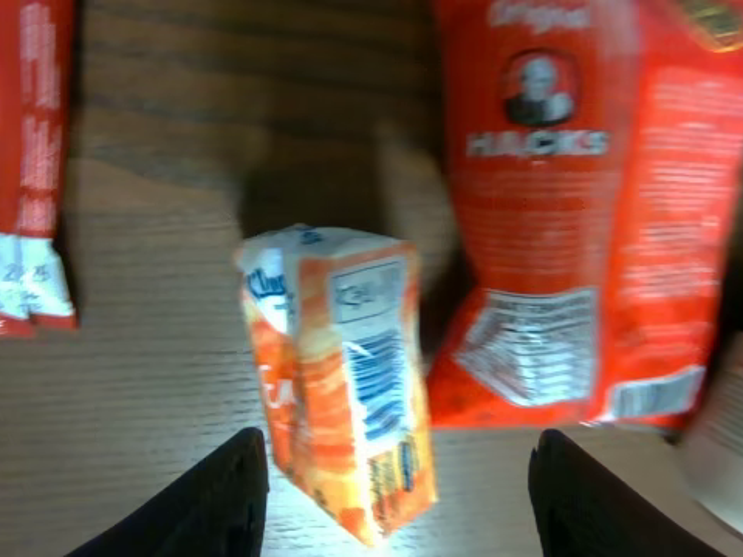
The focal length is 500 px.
For my lab report, what is the width of the white label at (527, 350)? Measure in metres. Tell me briefly.
About 0.034 meters across.
